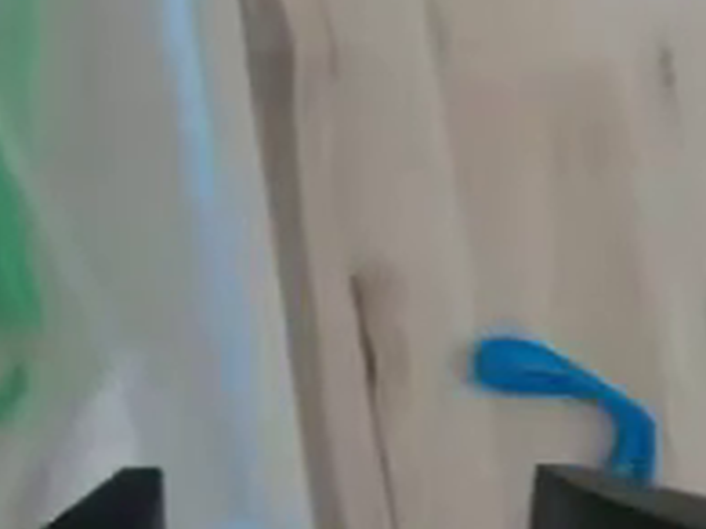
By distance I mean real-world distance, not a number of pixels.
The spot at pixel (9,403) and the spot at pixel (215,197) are 6.3 centimeters apart.
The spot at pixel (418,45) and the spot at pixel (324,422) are 8.9 centimeters apart.
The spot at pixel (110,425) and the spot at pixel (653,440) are 12.5 centimeters apart.
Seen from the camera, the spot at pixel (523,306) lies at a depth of 27.4 centimeters.
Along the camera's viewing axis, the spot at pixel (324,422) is 25.7 centimeters out.
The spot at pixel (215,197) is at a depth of 25.7 centimeters.
